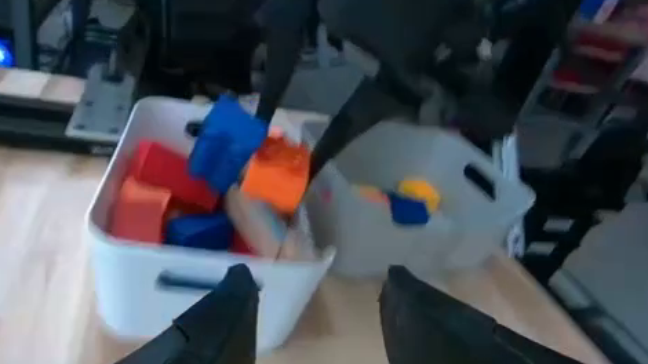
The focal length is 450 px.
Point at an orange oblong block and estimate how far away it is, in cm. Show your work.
Location: (276, 174)
Endpoints: (265, 200), (293, 144)
Apparent span = √((293 - 265)² + (200 - 144)²) = 63 px
True span ≈ 3.6 cm
Depth = focal length · true span / apparent span = 450 · 3.6 / 63 = 25.7 cm
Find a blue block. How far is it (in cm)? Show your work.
Location: (233, 134)
Endpoints: (202, 130), (248, 161)
Apparent span = √((248 - 202)² + (161 - 130)²) = 55 px
True span ≈ 3.0 cm
Depth = focal length · true span / apparent span = 450 · 3.0 / 55 = 24.5 cm
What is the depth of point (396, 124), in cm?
45.7
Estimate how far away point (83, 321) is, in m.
0.275
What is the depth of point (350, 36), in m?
0.185
